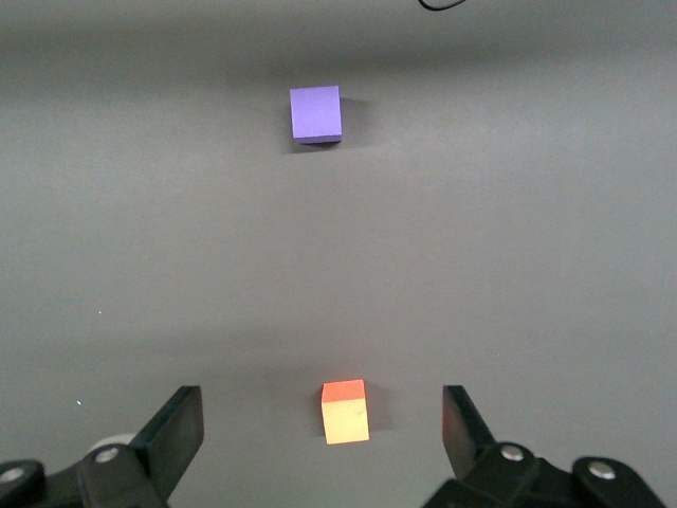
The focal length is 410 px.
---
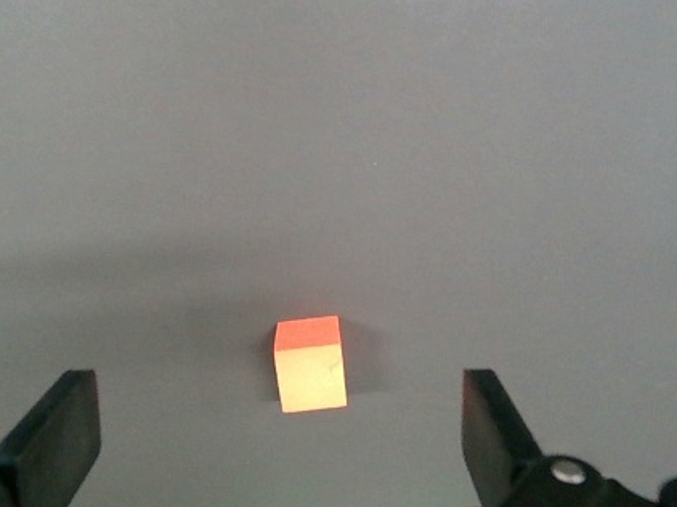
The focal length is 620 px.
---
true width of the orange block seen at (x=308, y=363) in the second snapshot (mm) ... 63
